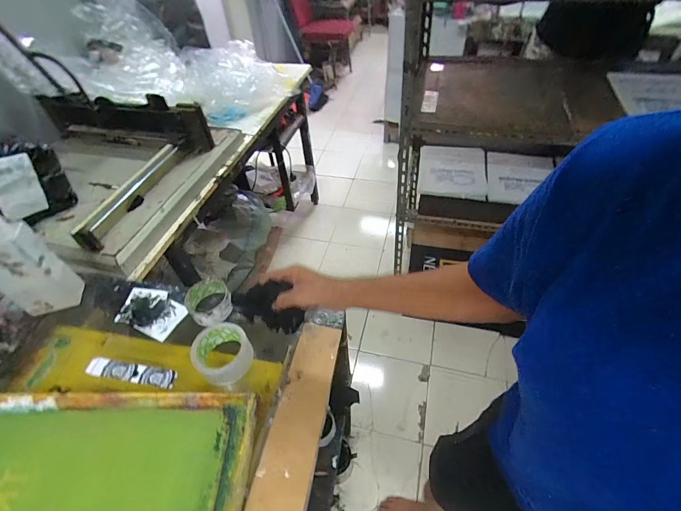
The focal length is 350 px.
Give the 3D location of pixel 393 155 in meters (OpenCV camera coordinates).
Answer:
(0.379, -0.724, 2.495)

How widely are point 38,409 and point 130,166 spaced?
0.789 m

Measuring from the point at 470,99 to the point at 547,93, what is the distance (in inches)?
11.46

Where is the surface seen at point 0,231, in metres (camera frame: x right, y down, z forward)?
(-0.571, -0.040, 0.582)

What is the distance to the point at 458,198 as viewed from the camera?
135.7 cm

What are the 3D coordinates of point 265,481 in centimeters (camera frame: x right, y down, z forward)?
(-10.9, 32.8, 50.3)

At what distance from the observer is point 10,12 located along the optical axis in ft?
3.739

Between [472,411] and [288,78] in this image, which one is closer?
[472,411]

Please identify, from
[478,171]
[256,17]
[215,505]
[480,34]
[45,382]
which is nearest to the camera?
[215,505]

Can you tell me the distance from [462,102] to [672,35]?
105.6 centimetres

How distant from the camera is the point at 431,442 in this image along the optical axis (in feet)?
3.967

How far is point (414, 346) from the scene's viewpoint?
1436 mm

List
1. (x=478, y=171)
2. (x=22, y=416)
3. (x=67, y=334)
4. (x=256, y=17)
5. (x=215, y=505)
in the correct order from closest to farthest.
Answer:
(x=215, y=505)
(x=22, y=416)
(x=67, y=334)
(x=478, y=171)
(x=256, y=17)

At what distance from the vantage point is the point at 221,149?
1131mm

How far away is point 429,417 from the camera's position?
1.267 m

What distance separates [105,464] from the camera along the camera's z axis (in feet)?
1.608

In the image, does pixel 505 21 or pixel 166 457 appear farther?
pixel 505 21

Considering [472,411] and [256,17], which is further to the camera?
[256,17]

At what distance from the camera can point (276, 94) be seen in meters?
1.394

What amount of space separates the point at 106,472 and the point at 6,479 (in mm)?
134

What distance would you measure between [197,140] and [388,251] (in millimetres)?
1064

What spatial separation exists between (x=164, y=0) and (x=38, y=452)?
148.3cm

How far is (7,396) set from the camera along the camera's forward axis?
0.559 m
